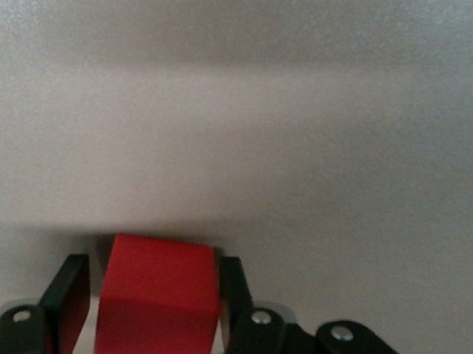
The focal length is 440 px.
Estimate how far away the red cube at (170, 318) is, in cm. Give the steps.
Physical size ≈ 3.6 cm
Opposite edges: (98, 310), (216, 324)
Size in the image = √((216 - 98)² + (324 - 310)²) = 119 px
Distance from the camera = focal length × physical size / size in the image = 440 × 3.6 / 119 = 13.3 cm
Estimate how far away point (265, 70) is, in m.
0.136
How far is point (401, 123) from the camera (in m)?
0.140
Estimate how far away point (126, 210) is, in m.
0.151
